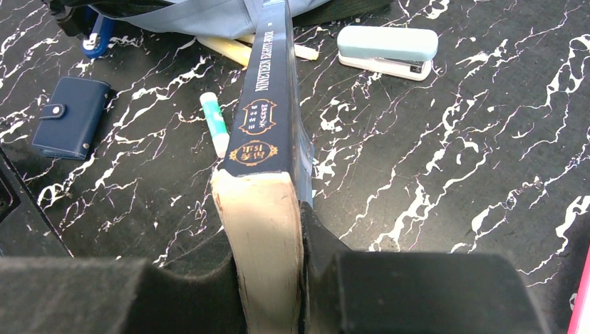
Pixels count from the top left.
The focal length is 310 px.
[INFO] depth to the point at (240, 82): 38.9 centimeters
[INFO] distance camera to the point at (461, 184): 31.2 centimeters
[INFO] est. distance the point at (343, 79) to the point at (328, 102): 3.4 centimeters
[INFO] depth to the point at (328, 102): 36.2 centimeters
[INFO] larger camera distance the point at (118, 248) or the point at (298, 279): the point at (118, 248)
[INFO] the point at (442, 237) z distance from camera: 30.0 centimeters
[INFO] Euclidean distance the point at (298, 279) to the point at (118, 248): 34.0 centimeters
